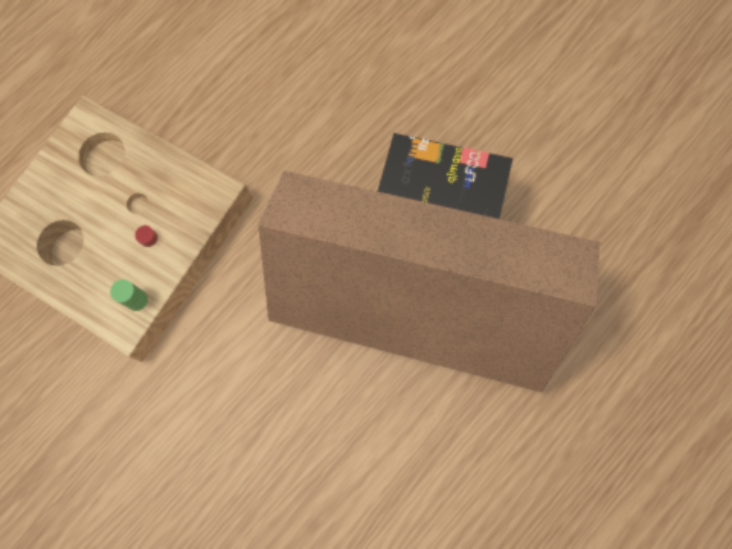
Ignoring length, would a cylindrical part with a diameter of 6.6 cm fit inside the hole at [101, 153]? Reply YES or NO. NO
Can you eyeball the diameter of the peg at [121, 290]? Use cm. ~1.4 cm
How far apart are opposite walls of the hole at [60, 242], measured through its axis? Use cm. ~3.1 cm
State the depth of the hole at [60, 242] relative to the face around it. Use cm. ~1.9 cm
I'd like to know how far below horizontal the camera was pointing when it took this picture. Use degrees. ~74 degrees
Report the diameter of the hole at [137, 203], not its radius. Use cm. ~1.4 cm
